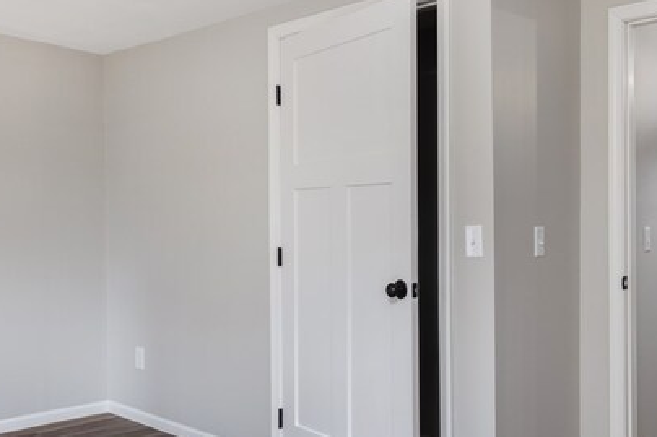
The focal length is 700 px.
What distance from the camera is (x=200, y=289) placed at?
12.8ft

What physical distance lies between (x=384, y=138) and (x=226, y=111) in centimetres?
126

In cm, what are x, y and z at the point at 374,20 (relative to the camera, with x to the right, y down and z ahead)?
(19, -80, 283)

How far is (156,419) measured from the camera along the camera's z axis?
4.20 metres

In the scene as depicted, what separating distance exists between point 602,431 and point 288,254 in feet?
5.35

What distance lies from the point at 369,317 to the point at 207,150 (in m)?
1.54

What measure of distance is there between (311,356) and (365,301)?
0.47 metres

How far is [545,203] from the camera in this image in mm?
2872

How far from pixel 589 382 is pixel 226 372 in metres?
1.83

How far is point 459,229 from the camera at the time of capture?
106 inches

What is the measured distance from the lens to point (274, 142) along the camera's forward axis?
3.44 m

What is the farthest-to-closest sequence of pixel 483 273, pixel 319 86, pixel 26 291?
pixel 26 291
pixel 319 86
pixel 483 273

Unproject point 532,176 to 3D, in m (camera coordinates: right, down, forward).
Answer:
(0.83, -0.17, 2.79)

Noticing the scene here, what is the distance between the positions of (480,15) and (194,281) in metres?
2.18

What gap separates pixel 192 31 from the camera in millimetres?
3970

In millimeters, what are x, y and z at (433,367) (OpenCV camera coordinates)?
(605, 862, 3978)

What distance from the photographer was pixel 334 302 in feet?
9.95

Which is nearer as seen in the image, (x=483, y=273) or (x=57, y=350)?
(x=483, y=273)

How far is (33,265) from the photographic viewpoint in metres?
4.31

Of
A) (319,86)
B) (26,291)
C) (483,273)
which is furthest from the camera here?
(26,291)

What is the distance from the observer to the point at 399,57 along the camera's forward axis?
8.96ft

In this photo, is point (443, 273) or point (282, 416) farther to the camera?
point (282, 416)

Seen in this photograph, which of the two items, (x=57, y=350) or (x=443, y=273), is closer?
(x=443, y=273)
